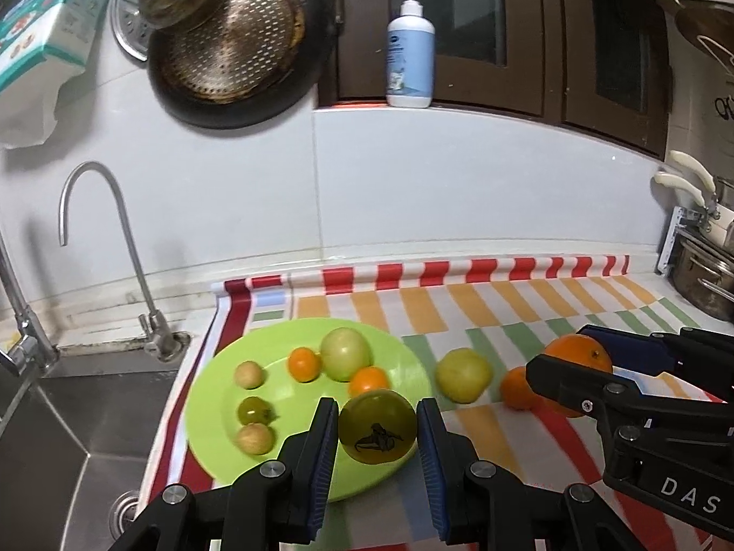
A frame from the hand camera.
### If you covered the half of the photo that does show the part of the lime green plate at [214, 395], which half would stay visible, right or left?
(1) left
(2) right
(2)

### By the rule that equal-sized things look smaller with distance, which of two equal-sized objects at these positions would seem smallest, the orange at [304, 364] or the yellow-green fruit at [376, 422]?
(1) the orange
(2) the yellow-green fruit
(1)

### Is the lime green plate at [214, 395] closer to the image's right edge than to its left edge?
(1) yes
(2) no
(2)

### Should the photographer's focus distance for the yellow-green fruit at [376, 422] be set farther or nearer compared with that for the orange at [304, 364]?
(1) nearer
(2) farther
(1)

